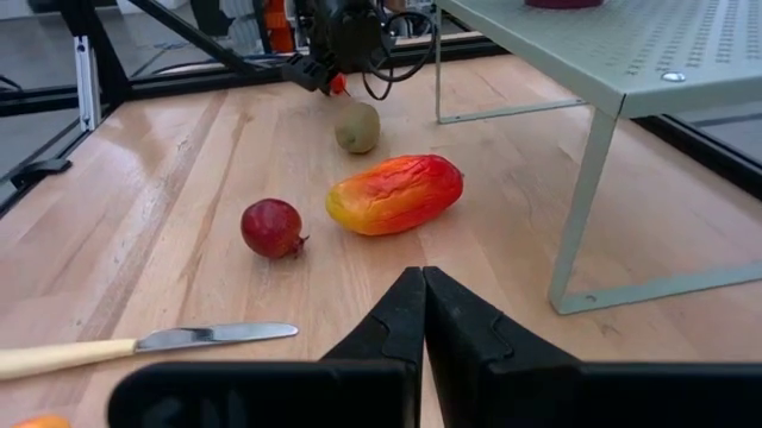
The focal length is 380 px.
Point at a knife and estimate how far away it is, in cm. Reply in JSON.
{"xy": [27, 362], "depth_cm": 25.1}
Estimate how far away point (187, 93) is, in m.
0.684
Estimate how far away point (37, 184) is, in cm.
46.2
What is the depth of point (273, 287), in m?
0.301
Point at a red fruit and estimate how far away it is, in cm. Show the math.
Pixel: (270, 220)
Edges: (244, 240), (300, 219)
Span in the image = √((300 - 244)² + (240 - 219)²) = 60 px
True span ≈ 4.7 cm
Depth = focal length × true span / span in the image = 380 × 4.7 / 60 = 29.8 cm
